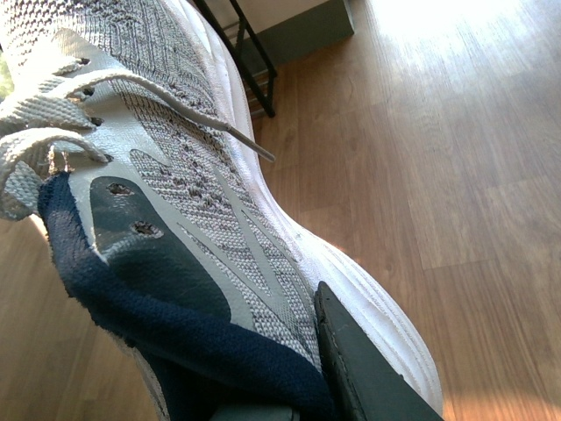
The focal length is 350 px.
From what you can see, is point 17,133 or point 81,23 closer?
point 17,133

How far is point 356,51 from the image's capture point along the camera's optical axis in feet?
3.018

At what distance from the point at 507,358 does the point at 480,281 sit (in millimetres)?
107

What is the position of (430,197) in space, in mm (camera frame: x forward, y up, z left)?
(608, 30, -262)

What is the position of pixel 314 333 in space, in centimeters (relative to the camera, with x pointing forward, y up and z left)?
(7.6, -2.6, -0.7)

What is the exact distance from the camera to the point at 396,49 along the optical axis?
0.846m

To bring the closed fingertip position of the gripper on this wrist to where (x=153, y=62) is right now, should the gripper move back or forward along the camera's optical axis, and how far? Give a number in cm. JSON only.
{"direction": "forward", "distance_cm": 2.4}

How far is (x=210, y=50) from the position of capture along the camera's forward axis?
165mm

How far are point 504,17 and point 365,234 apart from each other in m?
0.574

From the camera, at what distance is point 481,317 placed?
499 millimetres

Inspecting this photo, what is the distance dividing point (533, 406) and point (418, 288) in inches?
7.71

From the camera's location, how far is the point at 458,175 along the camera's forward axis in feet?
1.985

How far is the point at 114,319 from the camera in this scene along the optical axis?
0.060 meters

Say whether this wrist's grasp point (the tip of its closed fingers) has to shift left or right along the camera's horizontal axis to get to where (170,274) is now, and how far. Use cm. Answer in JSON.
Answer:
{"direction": "left", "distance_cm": 2.8}

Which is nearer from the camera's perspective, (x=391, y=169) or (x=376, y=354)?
(x=376, y=354)

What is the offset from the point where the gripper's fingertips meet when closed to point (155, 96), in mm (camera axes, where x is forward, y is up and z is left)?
(6, 59, 46)

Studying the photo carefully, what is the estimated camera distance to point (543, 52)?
0.652 m

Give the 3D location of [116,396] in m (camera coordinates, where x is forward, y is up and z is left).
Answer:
(0.699, -0.366, 0.333)

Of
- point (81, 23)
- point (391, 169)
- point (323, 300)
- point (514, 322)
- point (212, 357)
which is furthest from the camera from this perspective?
point (391, 169)

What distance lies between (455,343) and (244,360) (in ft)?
1.745

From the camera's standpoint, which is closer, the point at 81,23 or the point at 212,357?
the point at 212,357

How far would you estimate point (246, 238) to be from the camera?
0.280 feet

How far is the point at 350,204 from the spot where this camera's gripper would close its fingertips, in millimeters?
584

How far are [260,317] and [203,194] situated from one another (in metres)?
0.034

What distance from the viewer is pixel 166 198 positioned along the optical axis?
7.9 cm

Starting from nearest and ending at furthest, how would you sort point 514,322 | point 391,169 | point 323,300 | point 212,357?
point 212,357 → point 323,300 → point 514,322 → point 391,169

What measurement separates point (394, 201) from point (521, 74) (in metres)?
0.339
